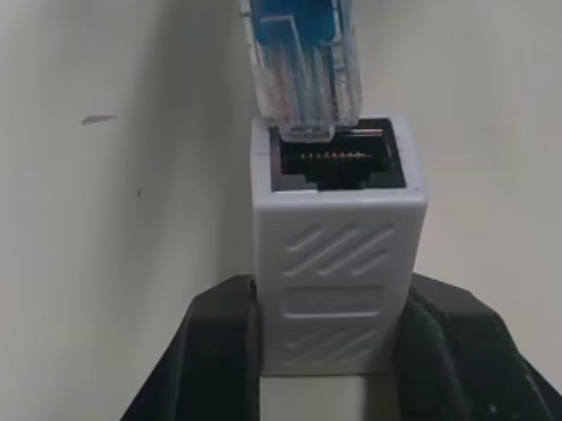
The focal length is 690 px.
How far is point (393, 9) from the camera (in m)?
0.159
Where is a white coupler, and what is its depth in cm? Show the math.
Position in the image: (335, 251)
Opposite edges: (256, 249), (418, 242)
Apparent size = sqrt((418 - 256)^2 + (249 - 242)^2) = 162 px
True size: about 1.9 cm
Distance from the camera = focal length * true size / apparent size = 690 * 1.9 / 162 = 8.1 cm
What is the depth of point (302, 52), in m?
0.077
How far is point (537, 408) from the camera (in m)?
0.066
